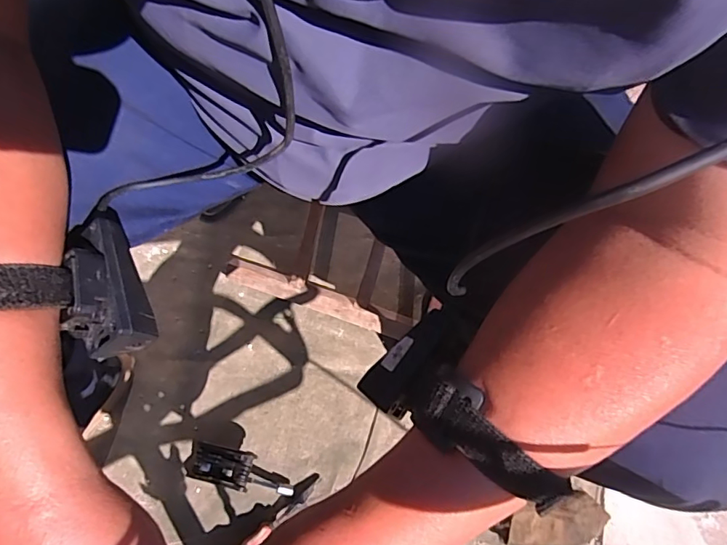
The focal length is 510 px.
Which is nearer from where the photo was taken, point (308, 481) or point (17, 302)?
point (17, 302)

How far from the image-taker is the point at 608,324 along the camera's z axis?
0.751 ft

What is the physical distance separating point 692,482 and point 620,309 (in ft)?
0.40

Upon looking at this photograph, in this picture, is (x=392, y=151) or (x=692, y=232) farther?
(x=392, y=151)

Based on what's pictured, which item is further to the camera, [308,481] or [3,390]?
[308,481]

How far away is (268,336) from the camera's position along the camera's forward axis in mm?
727

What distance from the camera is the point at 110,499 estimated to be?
8.16 inches

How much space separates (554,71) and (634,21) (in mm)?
40

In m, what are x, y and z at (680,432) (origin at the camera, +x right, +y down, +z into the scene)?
(0.160, 0.081, 0.273)

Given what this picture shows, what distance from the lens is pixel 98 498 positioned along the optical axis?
203mm

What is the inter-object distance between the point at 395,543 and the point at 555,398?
107 mm

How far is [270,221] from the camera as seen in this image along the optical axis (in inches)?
33.16

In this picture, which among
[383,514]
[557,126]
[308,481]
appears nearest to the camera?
[383,514]

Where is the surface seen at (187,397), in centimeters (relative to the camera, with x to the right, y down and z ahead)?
(-24.3, 17.2, 67.3)

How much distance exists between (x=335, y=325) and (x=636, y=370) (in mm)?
542

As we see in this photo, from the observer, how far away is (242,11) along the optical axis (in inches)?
8.42

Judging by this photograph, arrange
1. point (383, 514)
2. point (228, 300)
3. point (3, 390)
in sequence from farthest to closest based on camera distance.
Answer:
point (228, 300), point (383, 514), point (3, 390)

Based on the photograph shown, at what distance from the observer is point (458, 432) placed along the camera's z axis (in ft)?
0.82

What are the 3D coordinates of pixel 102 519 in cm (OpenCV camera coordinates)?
(-10.8, 10.2, 19.9)

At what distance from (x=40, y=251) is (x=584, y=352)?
249 millimetres

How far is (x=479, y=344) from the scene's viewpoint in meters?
0.28

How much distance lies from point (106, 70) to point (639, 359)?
13.08 inches

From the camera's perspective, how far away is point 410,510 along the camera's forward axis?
0.820 ft
